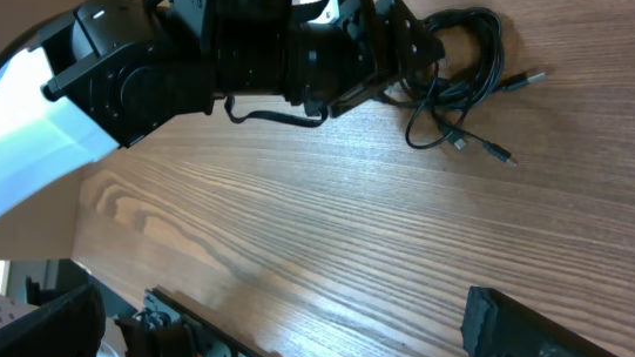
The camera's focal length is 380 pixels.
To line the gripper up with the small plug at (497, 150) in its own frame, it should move 0.18 m to the right and 0.05 m down.
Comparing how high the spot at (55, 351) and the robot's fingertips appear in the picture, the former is lower.
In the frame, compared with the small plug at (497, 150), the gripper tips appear lower.
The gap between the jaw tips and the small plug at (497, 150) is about 0.30 m.
